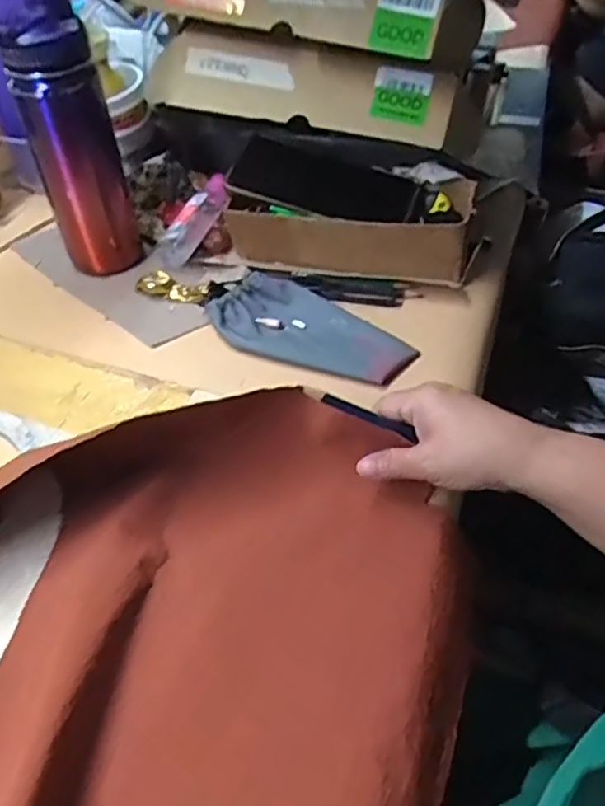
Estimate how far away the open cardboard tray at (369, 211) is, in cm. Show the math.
Edges: (227, 186), (484, 239)
Actual span: about 24.4 cm
Apparent span = sqrt((484 - 227)^2 + (239 - 186)^2) = 262 px
Focal length: about 630 px
Distance from the camera = focal length * actual span / apparent span = 630 * 24.4 / 262 = 58.7 cm
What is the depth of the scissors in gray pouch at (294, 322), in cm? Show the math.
Edges: (137, 281), (419, 354)
Actual span: about 25.4 cm
Apparent span = sqrt((419 - 137)^2 + (354 - 281)^2) = 291 px
Distance from the camera = focal length * actual span / apparent span = 630 * 25.4 / 291 = 55.0 cm
